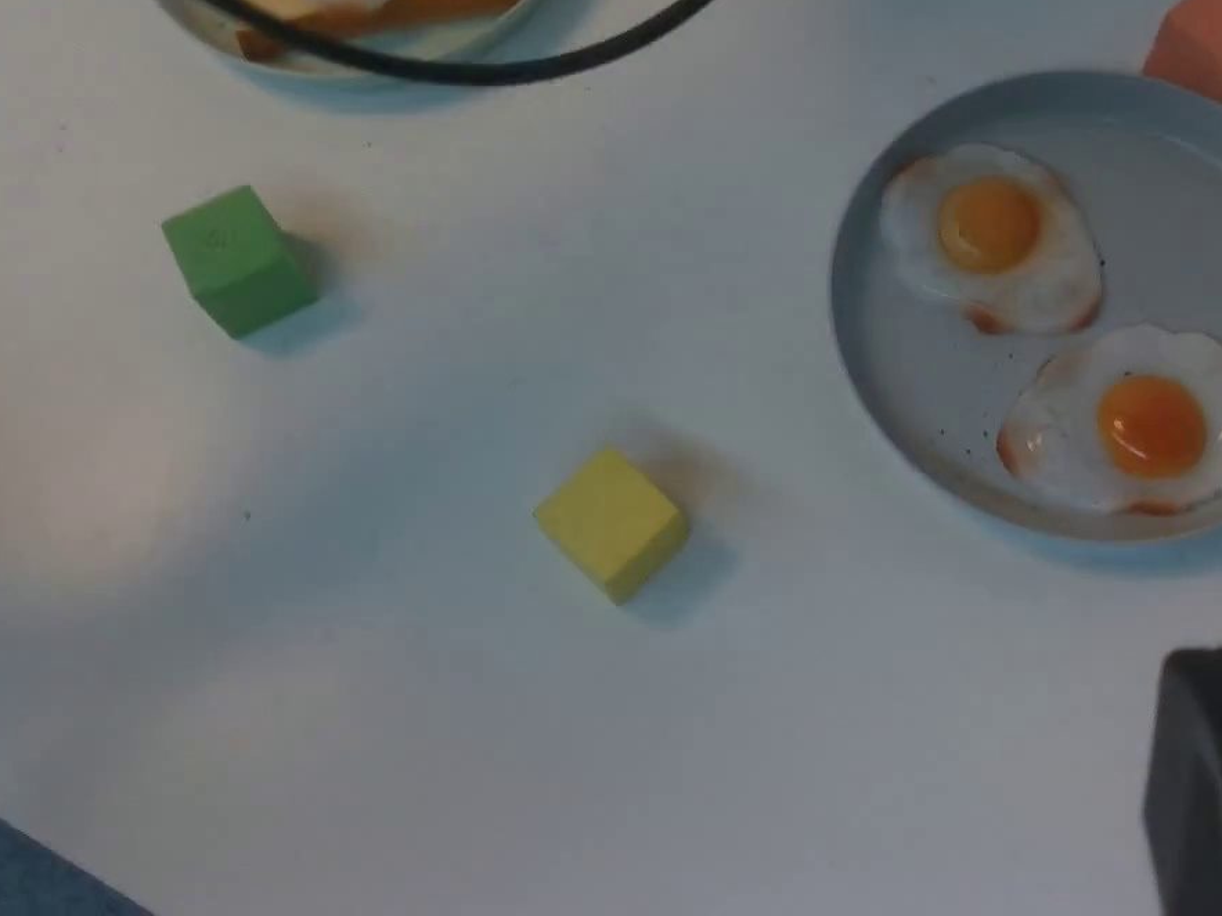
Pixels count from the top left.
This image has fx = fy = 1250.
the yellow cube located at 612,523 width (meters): 0.044
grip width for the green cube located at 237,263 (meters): 0.038
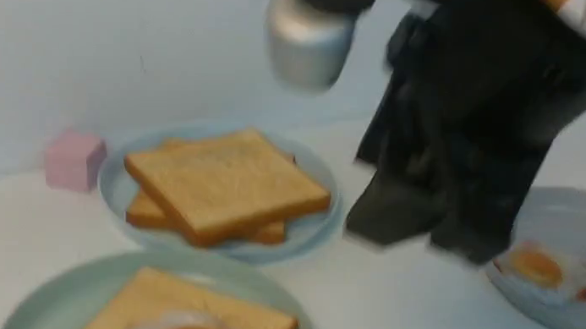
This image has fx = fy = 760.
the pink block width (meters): 0.044
